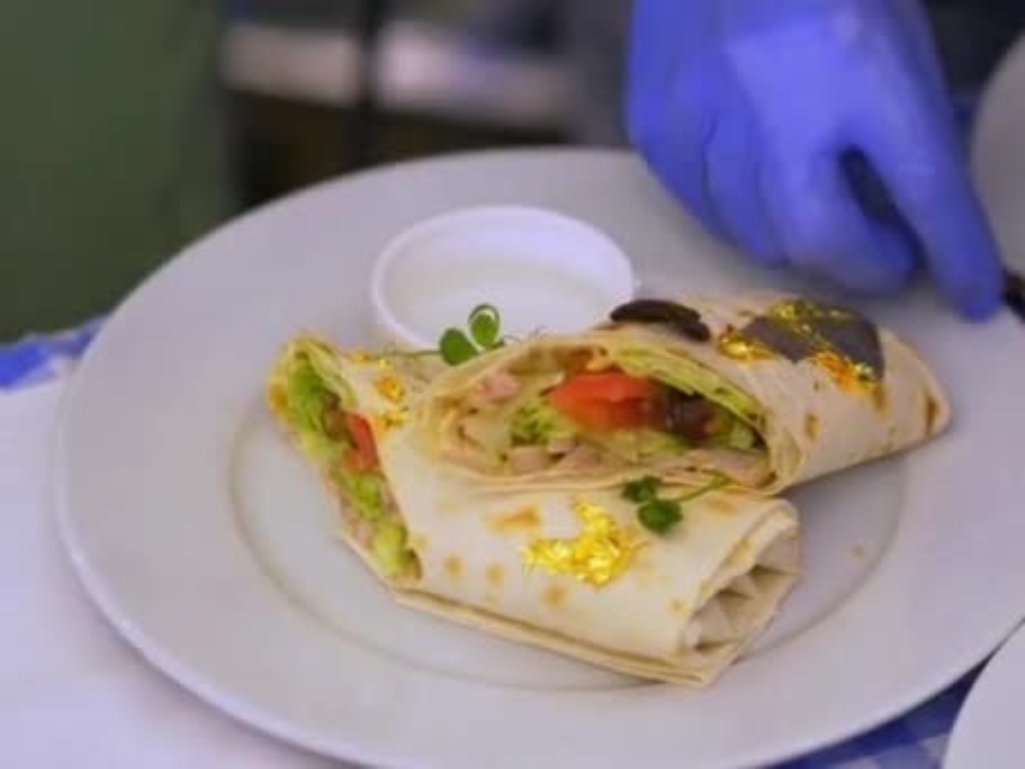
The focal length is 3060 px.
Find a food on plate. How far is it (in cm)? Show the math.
Position in the image: (529, 538)
Endpoints: (273, 412), (767, 623)
Span in the image = sqrt((767 - 273)^2 + (623 - 412)^2) = 537 px
True span: about 14.5 cm
Depth = focal length * true span / span in the image = 3060 * 14.5 / 537 = 82.6 cm
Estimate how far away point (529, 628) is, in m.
0.82
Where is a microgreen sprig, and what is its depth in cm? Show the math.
Position in the image: (659, 504)
Endpoints: (623, 498), (727, 482)
Span in the image = sqrt((727 - 623)^2 + (498 - 482)^2) = 105 px
True span: about 2.8 cm
Depth = focal length * true span / span in the image = 3060 * 2.8 / 105 = 81.6 cm
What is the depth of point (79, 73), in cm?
112.6
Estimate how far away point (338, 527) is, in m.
0.85
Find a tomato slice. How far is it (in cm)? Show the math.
Position in the image: (608, 401)
Endpoints: (547, 396), (657, 403)
Span in the image = sqrt((657 - 547)^2 + (403 - 396)^2) = 110 px
True span: about 3.1 cm
Depth = focal length * true span / span in the image = 3060 * 3.1 / 110 = 86.2 cm
